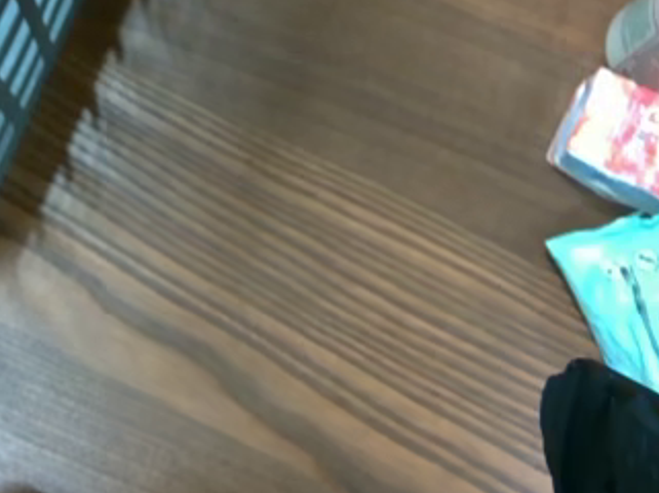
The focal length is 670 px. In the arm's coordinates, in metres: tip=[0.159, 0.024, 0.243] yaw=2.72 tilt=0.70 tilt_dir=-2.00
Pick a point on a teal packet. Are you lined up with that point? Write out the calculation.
Teal packet: pixel (641, 268)
Going straight down, the gripper lands at: (233, 343)
Error right in the picture ~ 0.202 m
Error up in the picture ~ 0.038 m
Picture right, in the arm's axes = (cos(yaw), sin(yaw)) = (cos(2.72), sin(2.72)) = (-0.912, 0.409)
Picture up, in the arm's axes = (-sin(yaw), cos(yaw)) = (-0.409, -0.912)
Move = error right * picture right + error up * picture up = 0.202 * (-0.912, 0.409) + 0.038 * (-0.409, -0.912) = (-0.200, 0.048) m
New position = tip + move = (0.159, 0.024) + (-0.200, 0.048) = (-0.041, 0.072) m
Distance to move = sqrt((-0.200)**2 + 0.048**2) = 0.206 m
Lined up (within 0.02 m)? 0.206 >= 0.02, so no
